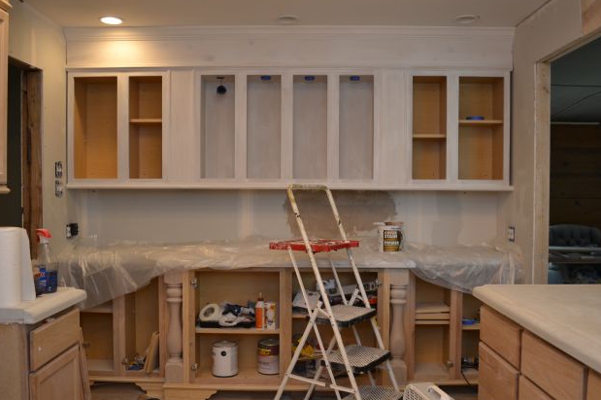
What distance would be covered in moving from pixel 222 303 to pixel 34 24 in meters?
2.11

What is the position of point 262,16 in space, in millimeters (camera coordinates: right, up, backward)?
(-237, 1143, -3251)

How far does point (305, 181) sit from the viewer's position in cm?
350

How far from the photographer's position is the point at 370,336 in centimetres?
350

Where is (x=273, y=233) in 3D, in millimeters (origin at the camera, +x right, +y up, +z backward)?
(-198, -243, -3749)

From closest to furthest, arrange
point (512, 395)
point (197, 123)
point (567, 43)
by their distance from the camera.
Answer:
point (512, 395), point (567, 43), point (197, 123)

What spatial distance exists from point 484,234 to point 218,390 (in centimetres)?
214

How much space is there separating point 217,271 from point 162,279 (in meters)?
0.41

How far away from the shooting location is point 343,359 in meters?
2.65

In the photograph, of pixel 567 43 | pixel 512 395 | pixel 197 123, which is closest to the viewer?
pixel 512 395

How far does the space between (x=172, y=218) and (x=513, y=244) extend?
2369 mm

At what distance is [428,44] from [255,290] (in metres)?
2.04

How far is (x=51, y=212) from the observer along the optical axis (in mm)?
3307

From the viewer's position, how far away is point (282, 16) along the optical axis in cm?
323

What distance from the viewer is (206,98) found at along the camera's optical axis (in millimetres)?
3737

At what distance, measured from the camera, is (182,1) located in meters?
2.99

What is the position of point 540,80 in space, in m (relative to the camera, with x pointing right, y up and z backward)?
(1.45, 0.73, -3.17)

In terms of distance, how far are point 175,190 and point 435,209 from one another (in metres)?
1.89

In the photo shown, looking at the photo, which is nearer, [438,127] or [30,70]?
[30,70]

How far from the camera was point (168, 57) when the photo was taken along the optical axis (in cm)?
348

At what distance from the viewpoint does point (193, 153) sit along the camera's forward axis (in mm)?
3473

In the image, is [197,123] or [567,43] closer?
[567,43]
